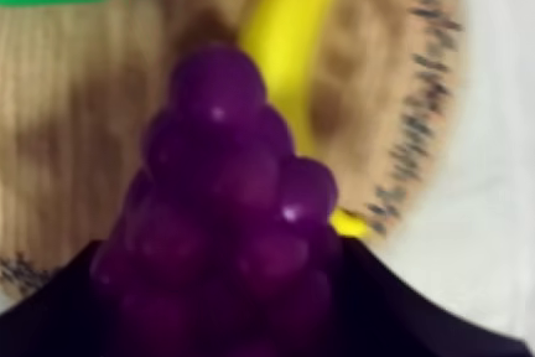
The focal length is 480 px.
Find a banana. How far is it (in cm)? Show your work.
Pixel: (281, 29)
Edge pixels: (240, 31), (317, 45)
Span in pixels = √((317 - 240)² + (45 - 31)²) = 78 px
Actual span ≈ 3.3 cm
Distance from the camera = focal length × actual span / span in pixels = 480 × 3.3 / 78 = 20.3 cm
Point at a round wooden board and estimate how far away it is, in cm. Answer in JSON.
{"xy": [21, 88], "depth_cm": 20.6}
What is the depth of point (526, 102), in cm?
25.2
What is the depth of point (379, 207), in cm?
24.5
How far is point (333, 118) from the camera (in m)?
0.233
